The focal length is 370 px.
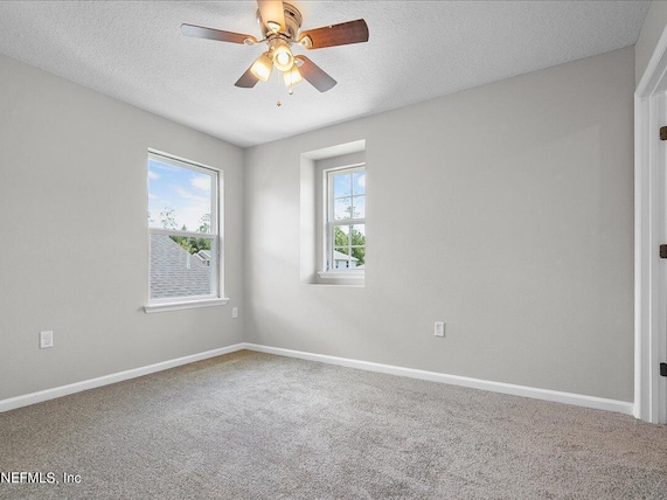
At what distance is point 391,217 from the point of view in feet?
11.5

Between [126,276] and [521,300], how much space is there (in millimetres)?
3349

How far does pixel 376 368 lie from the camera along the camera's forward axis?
11.6 feet

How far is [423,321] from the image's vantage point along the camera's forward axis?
10.8 feet

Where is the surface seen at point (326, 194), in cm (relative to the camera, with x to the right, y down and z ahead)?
(-9, -66, 440)

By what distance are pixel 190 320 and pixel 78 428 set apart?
1.66 metres

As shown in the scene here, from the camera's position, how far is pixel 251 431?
7.33 ft

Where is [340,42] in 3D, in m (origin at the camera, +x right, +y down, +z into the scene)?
(0.04, -1.11, 1.99)

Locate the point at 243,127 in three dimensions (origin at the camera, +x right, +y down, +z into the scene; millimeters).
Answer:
(-960, -1299, 3912)

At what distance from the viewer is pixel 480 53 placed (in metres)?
2.60

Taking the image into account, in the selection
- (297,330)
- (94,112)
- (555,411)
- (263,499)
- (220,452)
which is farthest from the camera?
(297,330)

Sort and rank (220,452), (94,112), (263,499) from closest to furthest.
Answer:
(263,499)
(220,452)
(94,112)

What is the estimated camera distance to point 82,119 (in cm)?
300

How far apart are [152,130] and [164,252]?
47.4 inches

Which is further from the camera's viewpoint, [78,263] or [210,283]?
[210,283]

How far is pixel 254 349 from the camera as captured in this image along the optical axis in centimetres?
442

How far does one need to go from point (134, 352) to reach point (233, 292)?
130 cm

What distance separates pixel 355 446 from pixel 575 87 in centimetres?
287

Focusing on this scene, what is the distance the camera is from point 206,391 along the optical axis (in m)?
2.93

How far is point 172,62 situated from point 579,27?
8.92ft

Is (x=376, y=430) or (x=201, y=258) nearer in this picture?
(x=376, y=430)

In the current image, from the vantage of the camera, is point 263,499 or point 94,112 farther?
point 94,112

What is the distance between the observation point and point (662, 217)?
2298mm
